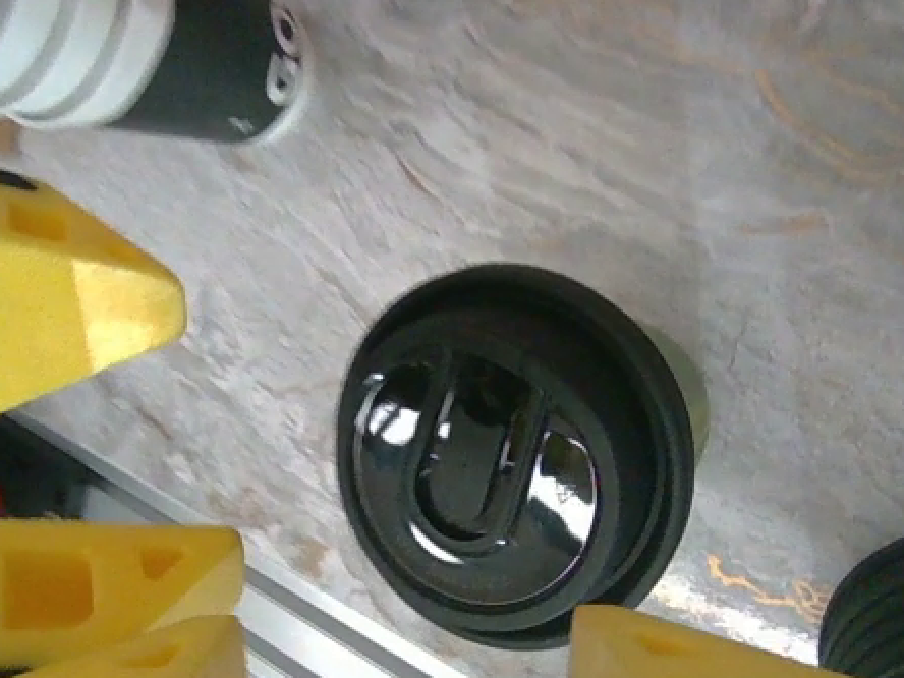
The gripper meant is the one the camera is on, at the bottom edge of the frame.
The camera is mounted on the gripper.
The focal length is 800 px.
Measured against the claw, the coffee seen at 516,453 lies right.
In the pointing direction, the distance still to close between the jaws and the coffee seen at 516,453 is 7.1 cm.
